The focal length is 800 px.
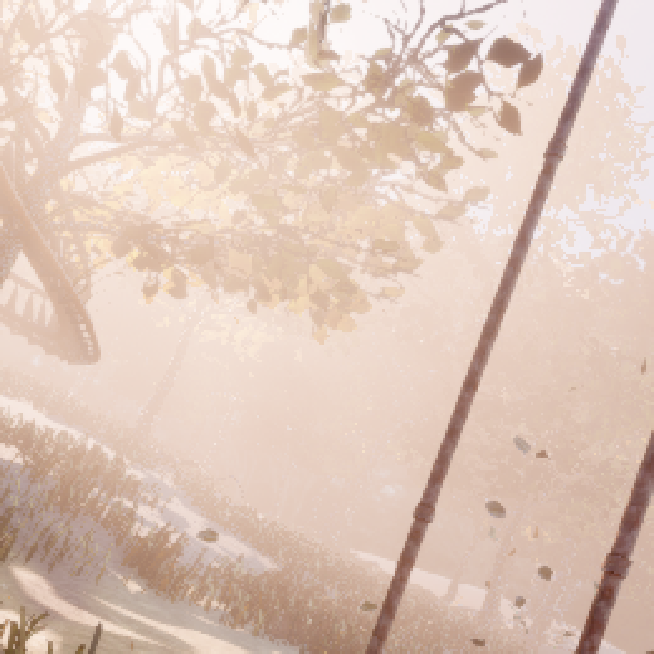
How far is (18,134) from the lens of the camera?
613 inches

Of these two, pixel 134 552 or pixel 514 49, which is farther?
pixel 134 552

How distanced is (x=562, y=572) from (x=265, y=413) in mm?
26425

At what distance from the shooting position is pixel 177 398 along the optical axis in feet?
245

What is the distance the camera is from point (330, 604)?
33987mm

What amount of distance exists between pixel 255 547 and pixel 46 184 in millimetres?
24488

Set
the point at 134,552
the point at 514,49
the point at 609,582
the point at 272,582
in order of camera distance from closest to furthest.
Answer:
the point at 609,582 < the point at 514,49 < the point at 134,552 < the point at 272,582

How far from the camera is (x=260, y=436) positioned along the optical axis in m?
58.8

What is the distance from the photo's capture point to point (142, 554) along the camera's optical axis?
2176cm

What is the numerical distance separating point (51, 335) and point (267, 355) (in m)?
49.8

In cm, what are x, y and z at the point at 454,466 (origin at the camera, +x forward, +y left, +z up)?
(5170, -813, -928)

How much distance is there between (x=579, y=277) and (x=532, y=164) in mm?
9518

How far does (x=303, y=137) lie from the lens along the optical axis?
52.9 feet

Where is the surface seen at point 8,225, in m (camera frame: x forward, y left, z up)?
(16.25, 6.28, 1.86)

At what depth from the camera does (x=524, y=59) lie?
13117 mm

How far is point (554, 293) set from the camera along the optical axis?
59.9 meters

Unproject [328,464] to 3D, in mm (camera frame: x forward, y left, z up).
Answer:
(59583, -39, -10548)

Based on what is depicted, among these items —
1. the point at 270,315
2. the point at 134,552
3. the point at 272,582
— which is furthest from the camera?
the point at 270,315

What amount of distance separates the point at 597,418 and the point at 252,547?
25313mm

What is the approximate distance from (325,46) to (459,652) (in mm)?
31995

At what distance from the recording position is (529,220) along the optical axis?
347 inches

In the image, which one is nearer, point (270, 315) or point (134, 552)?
point (134, 552)

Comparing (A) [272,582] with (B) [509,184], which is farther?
(B) [509,184]
